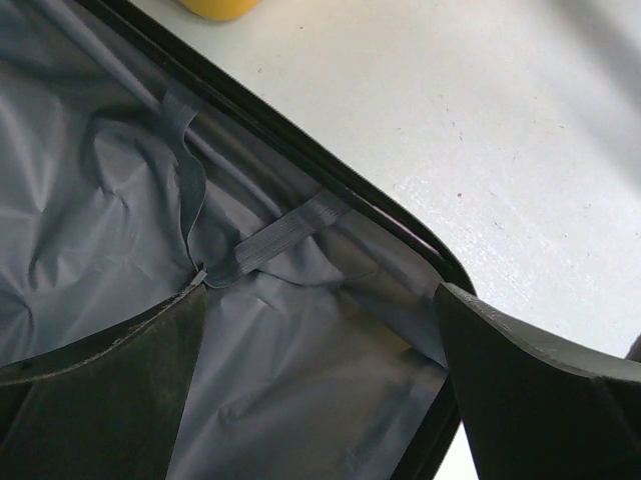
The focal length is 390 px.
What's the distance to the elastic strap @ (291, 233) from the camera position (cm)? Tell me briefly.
Maybe 28.8 cm.
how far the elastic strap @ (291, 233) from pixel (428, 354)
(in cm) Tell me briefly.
Roughly 12.7 cm in a straight line.
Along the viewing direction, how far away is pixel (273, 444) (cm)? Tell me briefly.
Around 29.8 cm.
